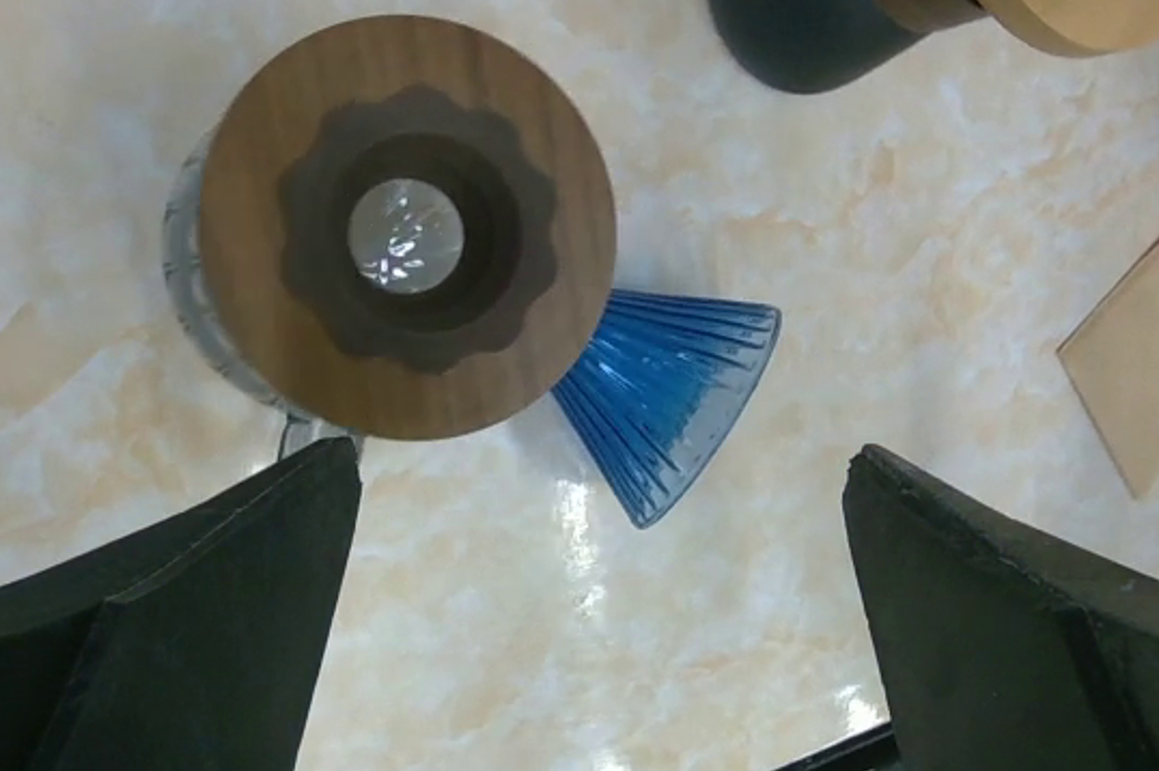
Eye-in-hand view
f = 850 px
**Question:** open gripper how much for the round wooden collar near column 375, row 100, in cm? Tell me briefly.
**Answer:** The estimated width of the round wooden collar near column 375, row 100 is 9.8cm.

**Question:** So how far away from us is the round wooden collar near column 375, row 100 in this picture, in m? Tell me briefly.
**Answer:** The z-distance from the camera to the round wooden collar near column 375, row 100 is 0.190m.

